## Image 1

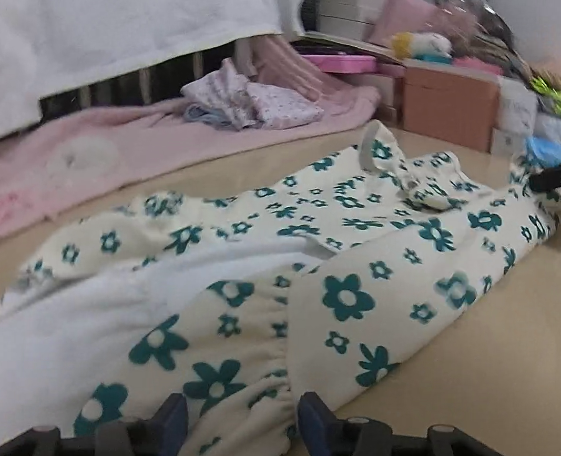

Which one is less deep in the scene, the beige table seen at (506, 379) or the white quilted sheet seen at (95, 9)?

the beige table

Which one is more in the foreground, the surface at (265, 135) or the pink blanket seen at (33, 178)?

the pink blanket seen at (33, 178)

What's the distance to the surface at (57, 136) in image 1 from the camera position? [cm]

57.7 centimetres

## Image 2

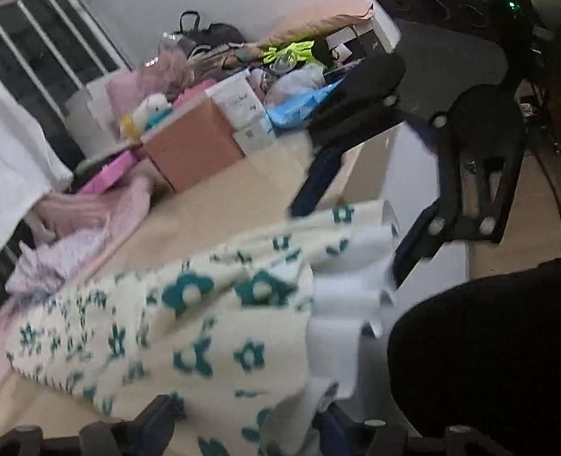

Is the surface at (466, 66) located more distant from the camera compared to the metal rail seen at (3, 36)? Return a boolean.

false

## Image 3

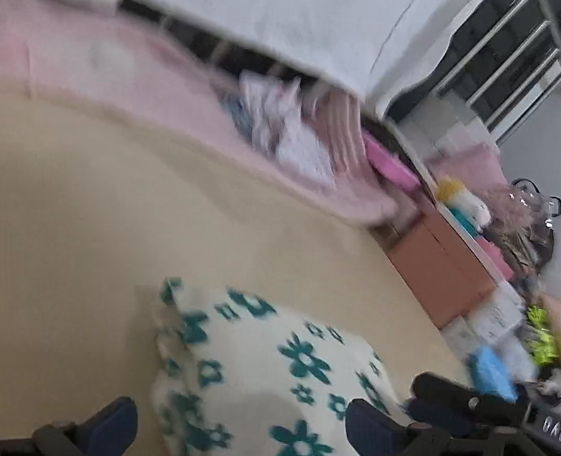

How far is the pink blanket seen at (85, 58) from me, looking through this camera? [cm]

44.2 centimetres

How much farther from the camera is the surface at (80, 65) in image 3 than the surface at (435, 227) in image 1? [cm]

16.0 centimetres

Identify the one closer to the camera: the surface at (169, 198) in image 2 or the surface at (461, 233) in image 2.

the surface at (461, 233) in image 2

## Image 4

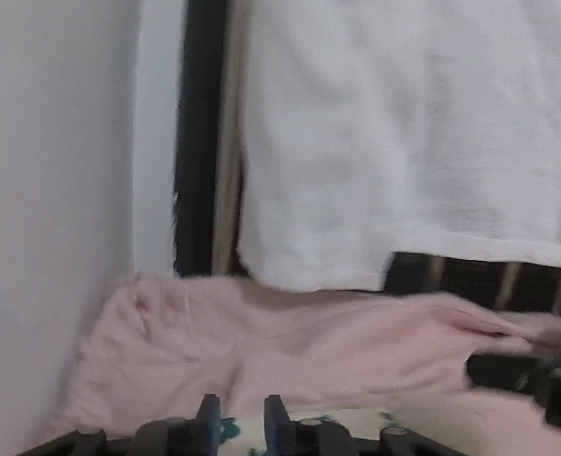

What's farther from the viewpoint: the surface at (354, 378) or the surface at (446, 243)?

the surface at (446, 243)

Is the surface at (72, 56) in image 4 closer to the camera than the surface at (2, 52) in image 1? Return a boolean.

true

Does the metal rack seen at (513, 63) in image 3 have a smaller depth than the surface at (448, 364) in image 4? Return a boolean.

false

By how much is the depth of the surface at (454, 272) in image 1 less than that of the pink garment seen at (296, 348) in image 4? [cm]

9.7 centimetres

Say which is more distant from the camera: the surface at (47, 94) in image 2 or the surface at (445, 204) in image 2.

the surface at (47, 94) in image 2

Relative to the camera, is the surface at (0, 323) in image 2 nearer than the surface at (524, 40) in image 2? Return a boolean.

false

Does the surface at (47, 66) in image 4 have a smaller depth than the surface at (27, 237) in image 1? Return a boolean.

true

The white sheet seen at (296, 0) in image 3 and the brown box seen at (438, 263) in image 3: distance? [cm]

54.8 centimetres

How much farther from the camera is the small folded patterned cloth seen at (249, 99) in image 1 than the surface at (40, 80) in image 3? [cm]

28.4 centimetres

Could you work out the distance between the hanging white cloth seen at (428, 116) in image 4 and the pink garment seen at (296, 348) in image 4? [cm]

25.2 centimetres

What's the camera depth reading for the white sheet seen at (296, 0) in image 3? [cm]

65.7 centimetres

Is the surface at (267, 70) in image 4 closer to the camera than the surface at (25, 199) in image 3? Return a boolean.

false

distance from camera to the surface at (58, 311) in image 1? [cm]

19.1 centimetres

